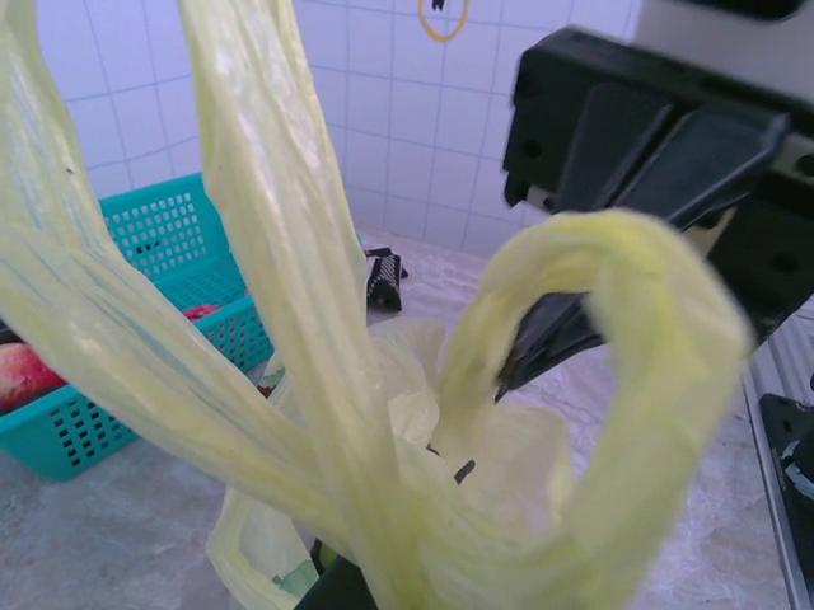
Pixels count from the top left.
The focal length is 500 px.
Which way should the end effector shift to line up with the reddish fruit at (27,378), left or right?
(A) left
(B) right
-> A
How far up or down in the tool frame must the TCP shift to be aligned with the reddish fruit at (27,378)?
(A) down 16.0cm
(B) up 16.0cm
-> A
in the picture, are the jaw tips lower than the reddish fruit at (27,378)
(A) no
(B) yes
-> B
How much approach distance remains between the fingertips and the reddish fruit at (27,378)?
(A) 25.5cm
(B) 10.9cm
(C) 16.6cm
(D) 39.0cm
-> A
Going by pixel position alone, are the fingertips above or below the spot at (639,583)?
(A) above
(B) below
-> A
